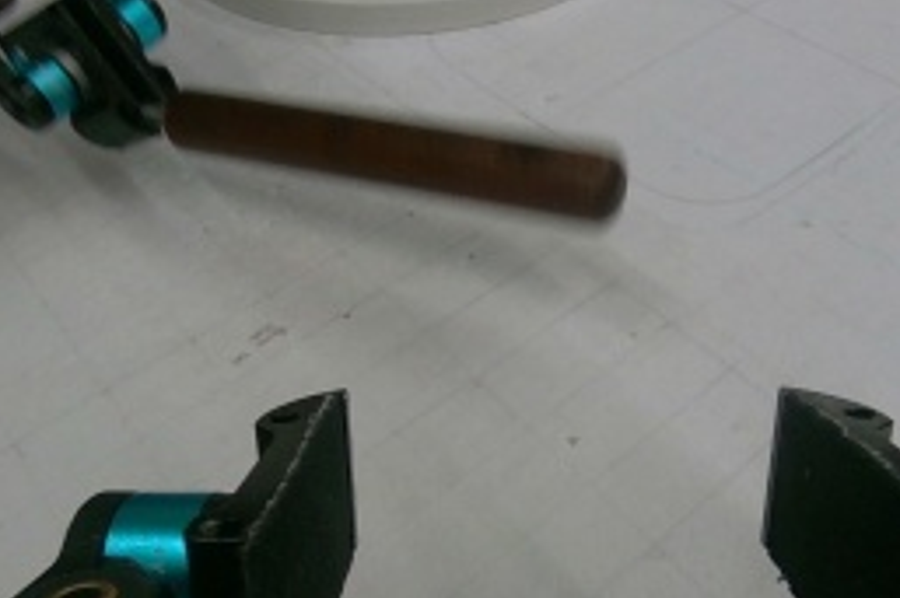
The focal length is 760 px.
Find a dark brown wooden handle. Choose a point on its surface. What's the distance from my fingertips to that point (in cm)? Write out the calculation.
Where the fingertips would meet: at (542, 460), depth ≈ 11.2 cm
Dark brown wooden handle: at (548, 180), depth ≈ 17.0 cm
Ahead = object depth - fingertip depth = 17.0 - 11.2 = 5.8 cm
Right of the fingertips ≈ 0.6 cm
Down from the fingertips ≈ -5.9 cm
Distance = sqrt(ahead^2 + right^2 + down^2) = sqrt(5.8^2 + 0.6^2 + (-5.9)^2) = 8.3 cm
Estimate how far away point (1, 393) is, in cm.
19.0
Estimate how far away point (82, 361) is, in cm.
19.4
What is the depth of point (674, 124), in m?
0.24
